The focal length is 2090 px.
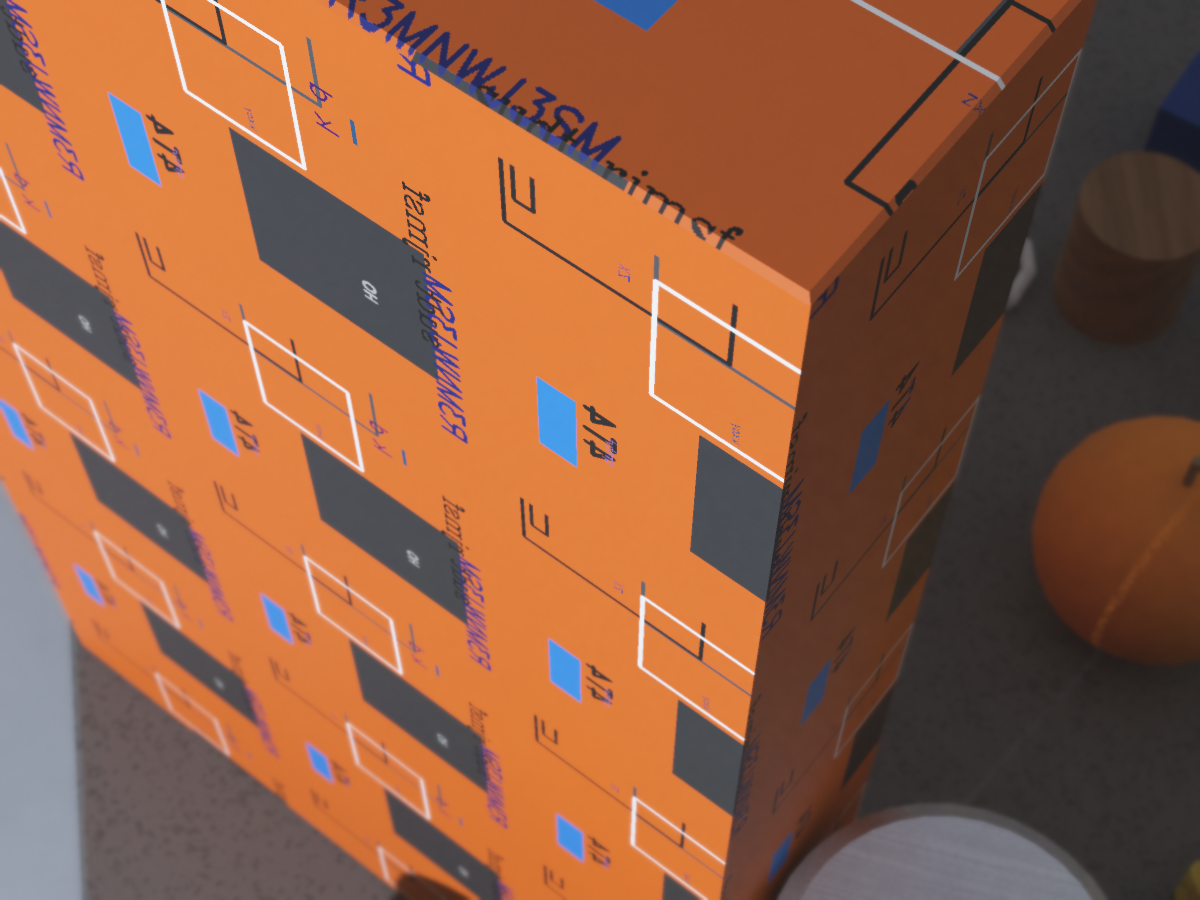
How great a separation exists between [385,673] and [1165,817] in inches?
8.84

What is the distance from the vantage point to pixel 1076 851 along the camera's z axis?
1.637ft

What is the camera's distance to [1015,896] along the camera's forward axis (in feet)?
1.20

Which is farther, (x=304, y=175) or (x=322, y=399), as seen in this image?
(x=322, y=399)

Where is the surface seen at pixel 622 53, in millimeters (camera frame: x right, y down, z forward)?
(2, -40, 209)

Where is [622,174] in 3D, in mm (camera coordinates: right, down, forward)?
(2, -27, 201)

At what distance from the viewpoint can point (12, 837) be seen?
4.254ft

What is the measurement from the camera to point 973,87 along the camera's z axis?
0.680 feet

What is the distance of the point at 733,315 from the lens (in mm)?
205

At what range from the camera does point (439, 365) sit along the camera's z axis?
0.26 m

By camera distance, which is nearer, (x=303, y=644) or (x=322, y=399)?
(x=322, y=399)

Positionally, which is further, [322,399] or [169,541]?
[169,541]

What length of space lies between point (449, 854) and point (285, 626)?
7.3 centimetres

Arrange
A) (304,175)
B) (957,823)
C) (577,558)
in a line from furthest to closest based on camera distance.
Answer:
1. (957,823)
2. (577,558)
3. (304,175)

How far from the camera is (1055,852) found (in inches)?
14.68

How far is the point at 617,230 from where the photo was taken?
207 millimetres

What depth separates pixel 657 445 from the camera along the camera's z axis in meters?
0.24

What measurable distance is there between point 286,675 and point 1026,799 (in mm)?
192

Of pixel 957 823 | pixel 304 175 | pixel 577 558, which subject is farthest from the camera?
pixel 957 823

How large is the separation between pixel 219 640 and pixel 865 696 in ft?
0.49

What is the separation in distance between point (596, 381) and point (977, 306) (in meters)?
0.05

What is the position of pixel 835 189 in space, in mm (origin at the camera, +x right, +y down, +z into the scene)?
(23, -25, 201)

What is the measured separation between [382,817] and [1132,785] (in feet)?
0.61
